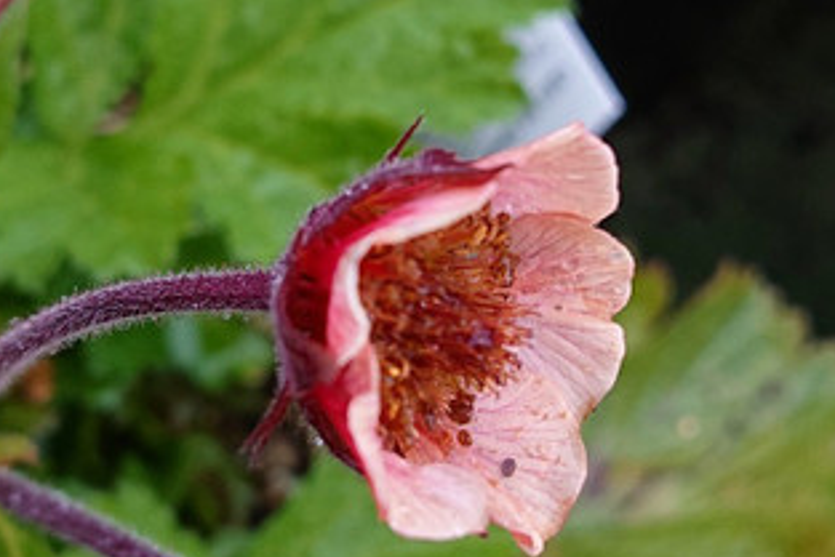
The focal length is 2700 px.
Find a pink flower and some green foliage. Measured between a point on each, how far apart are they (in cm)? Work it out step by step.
Pink flower: pixel (462, 334), depth ≈ 17.5 cm
Green foliage: pixel (268, 22), depth ≈ 23.0 cm
Offset in the image plane ≈ 3.0 cm
Depth offset = 23.0 - 17.5 = 5.5 cm
Straight-line distance = √(offset in the image plane² + depth offset²) = √(3.0² + 5.5²) = 6.3 cm
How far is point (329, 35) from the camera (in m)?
0.229
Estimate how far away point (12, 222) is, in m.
0.218
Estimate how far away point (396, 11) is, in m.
0.228
